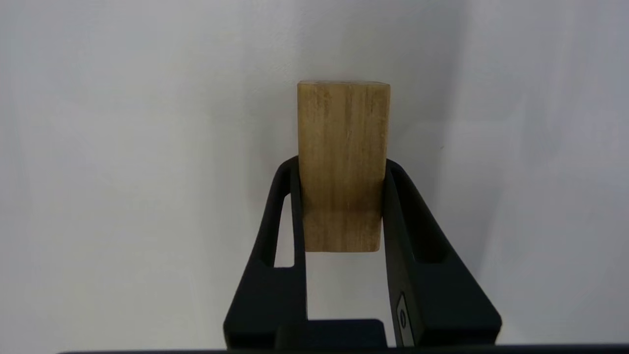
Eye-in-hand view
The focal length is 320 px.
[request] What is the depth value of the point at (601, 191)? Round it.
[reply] 14 centimetres
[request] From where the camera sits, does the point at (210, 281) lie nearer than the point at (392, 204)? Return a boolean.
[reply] false
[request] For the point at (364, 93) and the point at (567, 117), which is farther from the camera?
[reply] the point at (567, 117)
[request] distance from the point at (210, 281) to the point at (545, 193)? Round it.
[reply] 17 centimetres
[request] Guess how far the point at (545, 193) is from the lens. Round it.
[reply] 14 centimetres
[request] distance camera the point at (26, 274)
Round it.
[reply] 16 centimetres
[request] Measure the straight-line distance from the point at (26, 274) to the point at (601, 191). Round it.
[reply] 28 centimetres
